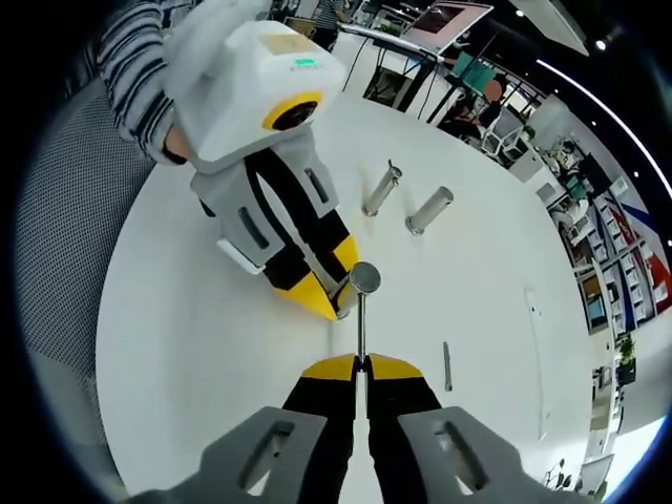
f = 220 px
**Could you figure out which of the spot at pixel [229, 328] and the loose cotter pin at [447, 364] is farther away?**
The loose cotter pin at [447, 364].

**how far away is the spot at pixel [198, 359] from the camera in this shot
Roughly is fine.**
Approximately 12 cm.

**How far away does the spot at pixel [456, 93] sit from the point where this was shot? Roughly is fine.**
Approximately 138 cm.

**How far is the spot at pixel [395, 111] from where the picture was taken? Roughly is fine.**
Approximately 43 cm.

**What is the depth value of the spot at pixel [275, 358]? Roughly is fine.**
Approximately 14 cm.

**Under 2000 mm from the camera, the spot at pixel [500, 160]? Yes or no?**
No.

